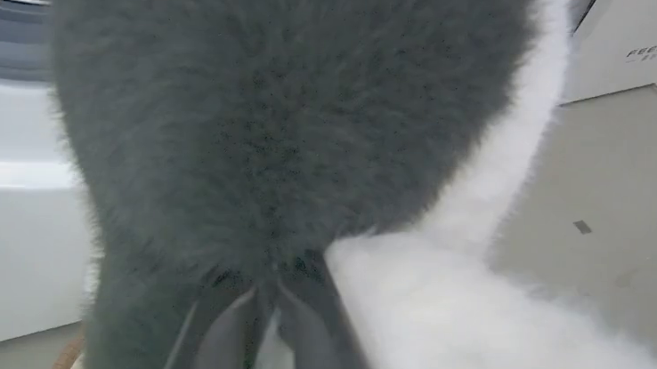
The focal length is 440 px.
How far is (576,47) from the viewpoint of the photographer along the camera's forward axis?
0.679m

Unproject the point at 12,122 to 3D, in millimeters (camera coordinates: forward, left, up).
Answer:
(280, 220, 44)

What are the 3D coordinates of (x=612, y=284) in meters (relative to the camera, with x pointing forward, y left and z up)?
(0.573, -0.350, -0.124)

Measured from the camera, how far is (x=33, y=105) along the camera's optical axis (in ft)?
0.909

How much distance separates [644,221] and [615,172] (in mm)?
95

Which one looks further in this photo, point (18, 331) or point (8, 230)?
point (18, 331)

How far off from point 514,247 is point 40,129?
55.5 centimetres

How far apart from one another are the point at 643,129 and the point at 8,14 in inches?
35.30

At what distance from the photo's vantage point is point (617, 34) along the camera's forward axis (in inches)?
26.70

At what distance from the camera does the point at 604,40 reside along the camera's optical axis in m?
0.681

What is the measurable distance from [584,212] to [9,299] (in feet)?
2.363

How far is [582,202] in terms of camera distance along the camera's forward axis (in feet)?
2.173

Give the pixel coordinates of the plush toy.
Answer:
(281, 88)

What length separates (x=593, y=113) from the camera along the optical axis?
796 millimetres

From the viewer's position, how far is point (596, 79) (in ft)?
2.494

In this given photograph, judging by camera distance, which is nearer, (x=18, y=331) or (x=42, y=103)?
(x=42, y=103)

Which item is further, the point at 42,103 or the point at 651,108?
the point at 651,108

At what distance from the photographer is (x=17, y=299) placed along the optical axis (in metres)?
0.386
